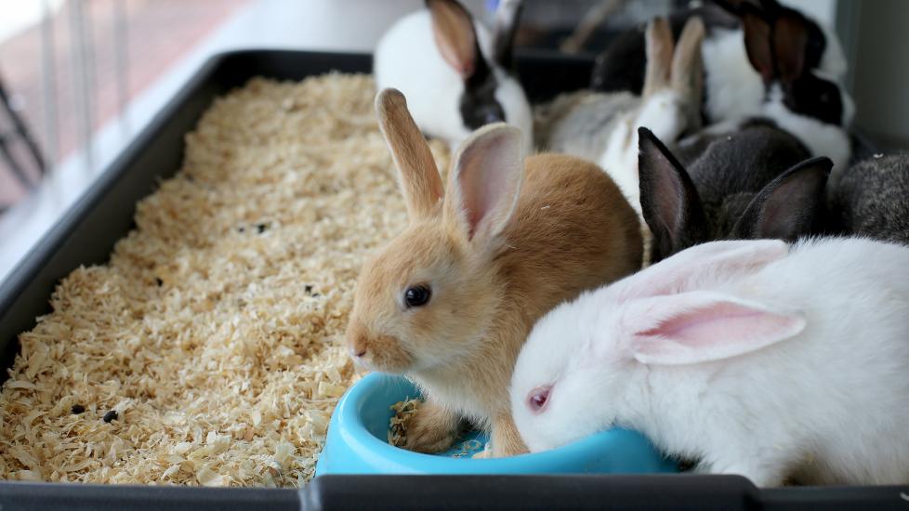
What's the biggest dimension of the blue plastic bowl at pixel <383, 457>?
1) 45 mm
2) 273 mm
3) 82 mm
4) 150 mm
4) 150 mm
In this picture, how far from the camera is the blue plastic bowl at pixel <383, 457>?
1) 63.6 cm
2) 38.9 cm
1) 63.6 cm
